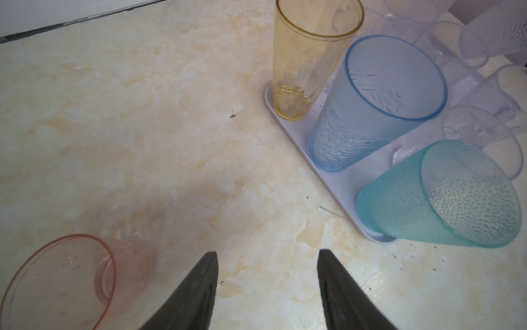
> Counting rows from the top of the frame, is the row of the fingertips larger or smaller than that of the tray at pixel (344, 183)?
The row number is larger for the fingertips.
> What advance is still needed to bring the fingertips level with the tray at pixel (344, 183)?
Looks like 5.9 in.
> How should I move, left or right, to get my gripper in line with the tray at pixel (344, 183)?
Easy: right.
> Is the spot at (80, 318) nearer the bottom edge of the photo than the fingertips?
Yes.
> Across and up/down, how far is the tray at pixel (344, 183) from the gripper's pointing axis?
Move the gripper 4.4 in right and 2.3 in down.
